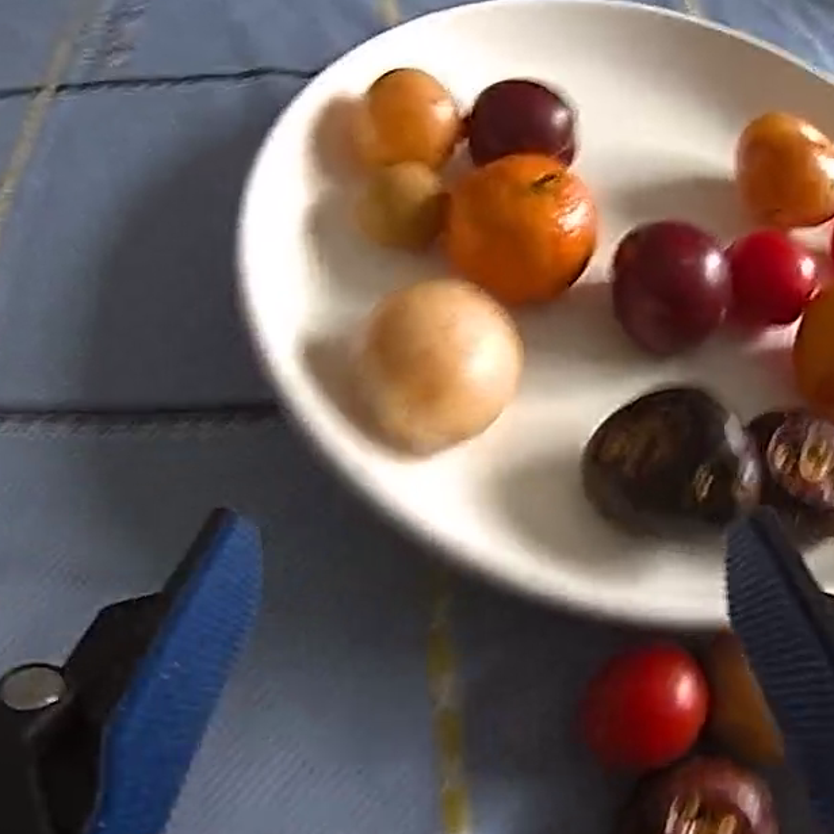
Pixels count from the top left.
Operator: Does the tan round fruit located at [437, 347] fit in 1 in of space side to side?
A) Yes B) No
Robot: B) No
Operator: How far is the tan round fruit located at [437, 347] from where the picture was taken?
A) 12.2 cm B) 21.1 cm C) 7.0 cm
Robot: B) 21.1 cm
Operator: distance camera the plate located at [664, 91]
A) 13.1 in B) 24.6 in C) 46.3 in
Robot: A) 13.1 in
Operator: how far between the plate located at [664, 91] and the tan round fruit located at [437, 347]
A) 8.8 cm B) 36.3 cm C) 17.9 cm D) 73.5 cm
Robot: C) 17.9 cm
